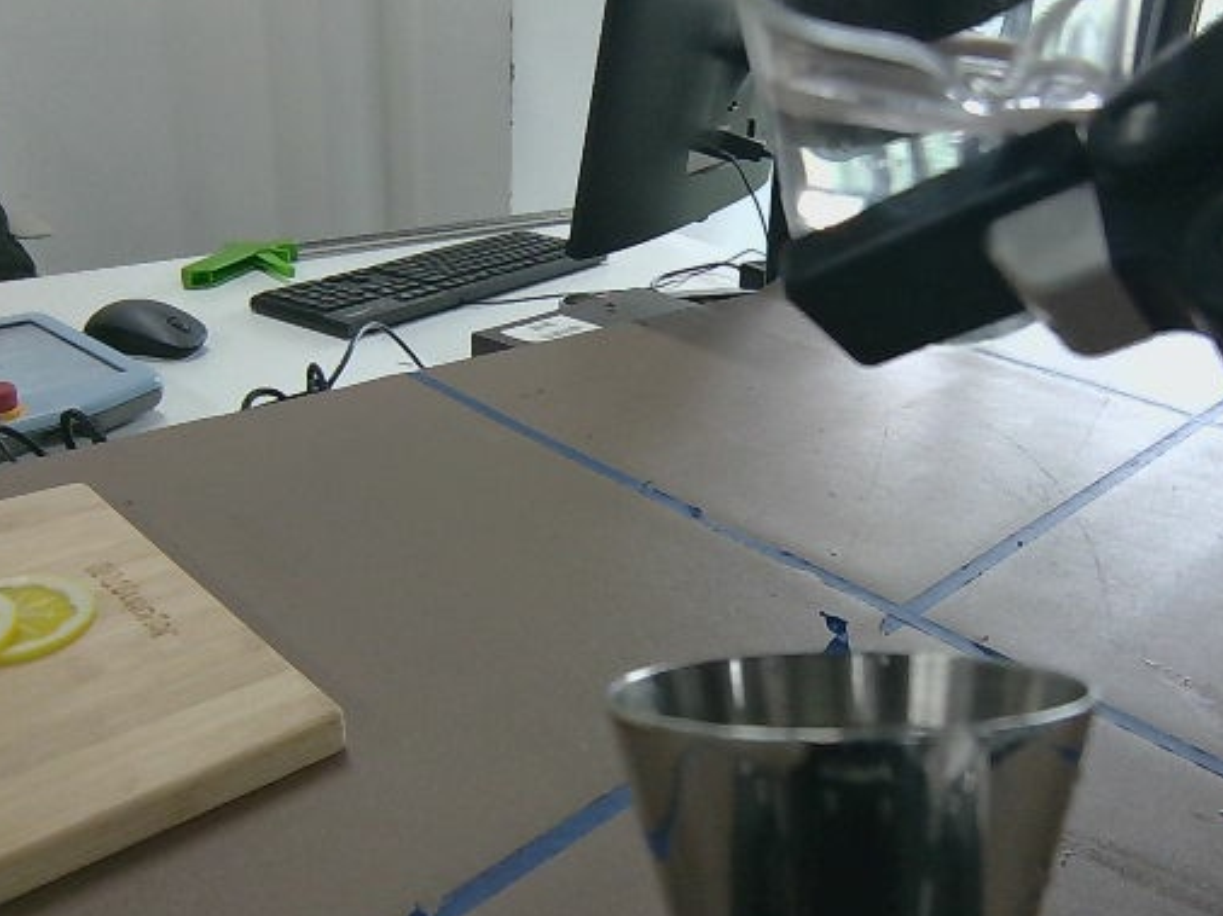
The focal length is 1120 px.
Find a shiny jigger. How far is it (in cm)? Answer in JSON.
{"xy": [851, 813], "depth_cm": 9.1}
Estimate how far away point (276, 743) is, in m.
0.383
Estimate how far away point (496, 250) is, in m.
1.381
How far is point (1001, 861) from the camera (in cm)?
9.8
